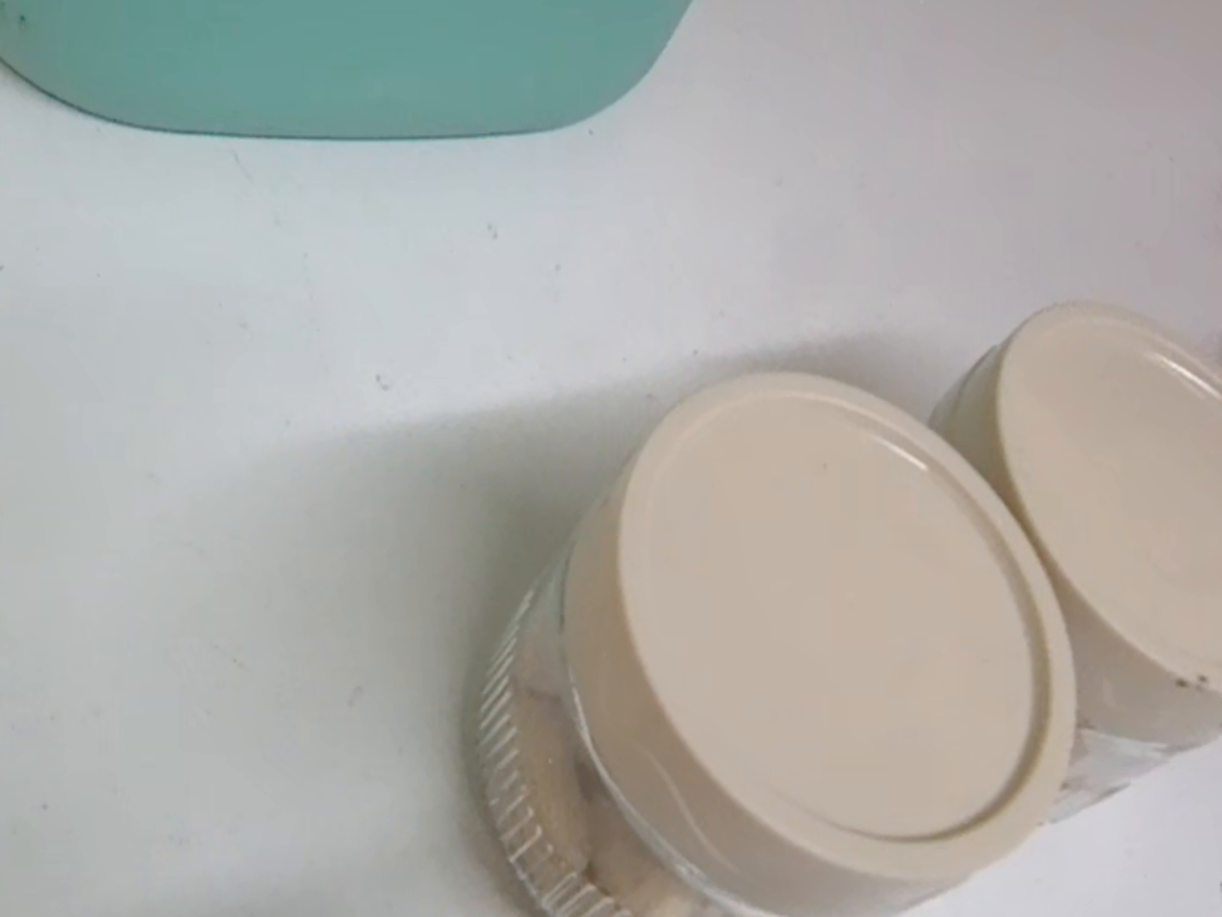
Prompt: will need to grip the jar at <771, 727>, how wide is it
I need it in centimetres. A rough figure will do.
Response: 7 cm

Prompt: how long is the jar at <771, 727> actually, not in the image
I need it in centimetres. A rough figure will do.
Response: 10 cm

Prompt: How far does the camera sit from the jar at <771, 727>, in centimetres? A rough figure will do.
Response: 17 cm

